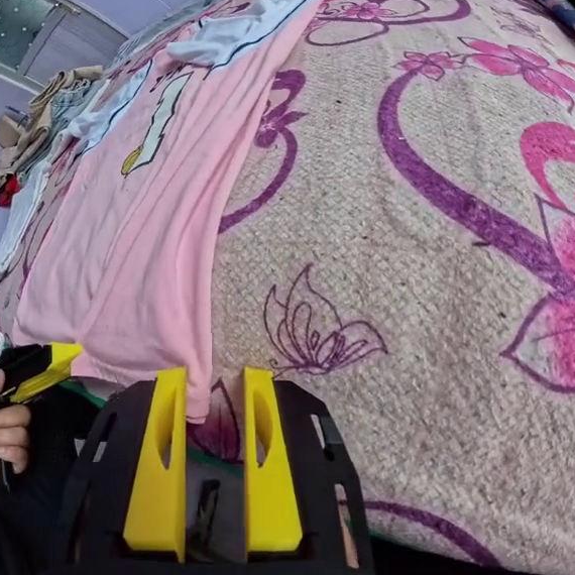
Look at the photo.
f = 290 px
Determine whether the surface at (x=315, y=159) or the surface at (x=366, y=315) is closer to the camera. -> The surface at (x=366, y=315)
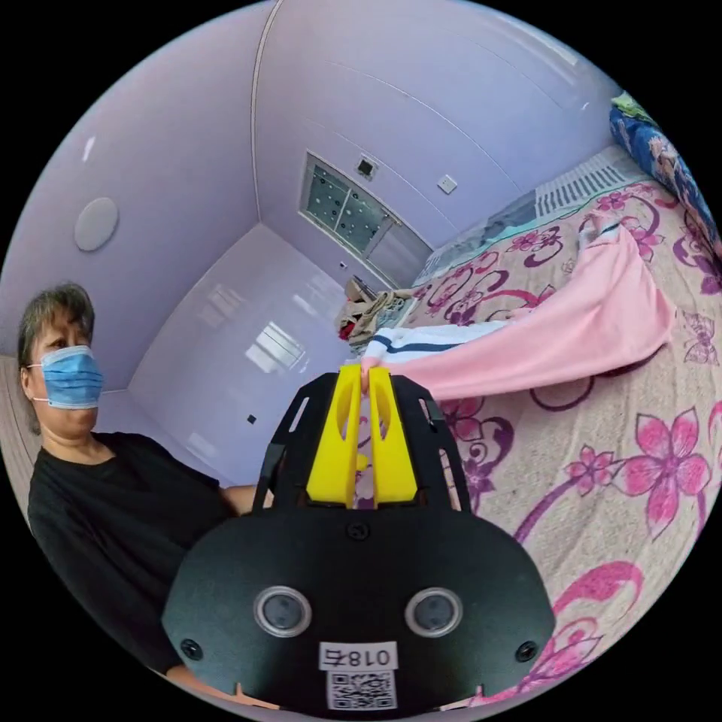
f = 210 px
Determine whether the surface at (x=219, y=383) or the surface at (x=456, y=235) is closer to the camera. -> The surface at (x=456, y=235)
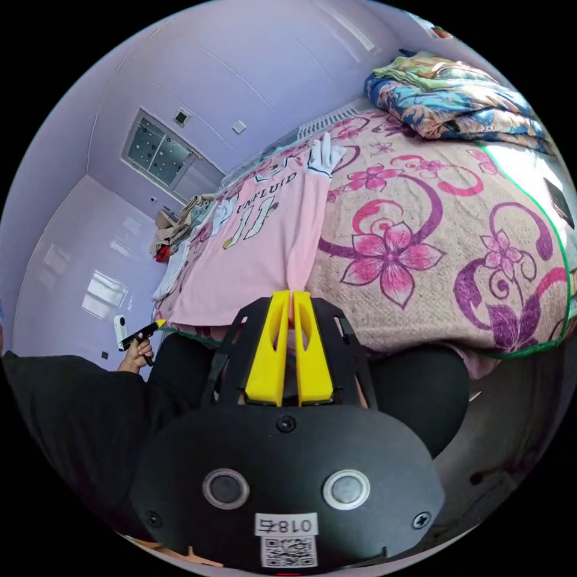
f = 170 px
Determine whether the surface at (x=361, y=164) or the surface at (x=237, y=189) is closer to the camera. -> The surface at (x=361, y=164)
